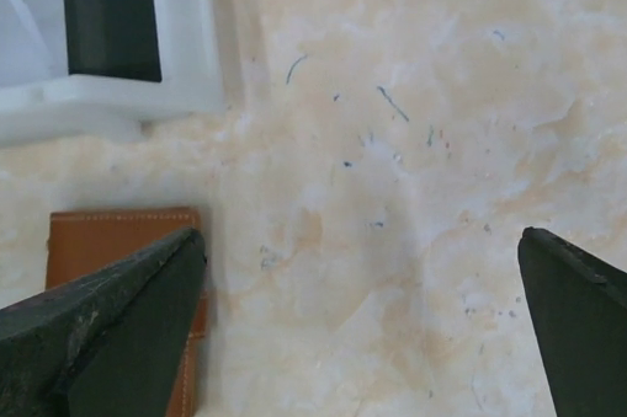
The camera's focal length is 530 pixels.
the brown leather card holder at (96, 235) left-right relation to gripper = Left
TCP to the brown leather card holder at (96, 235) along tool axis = 0.061 m
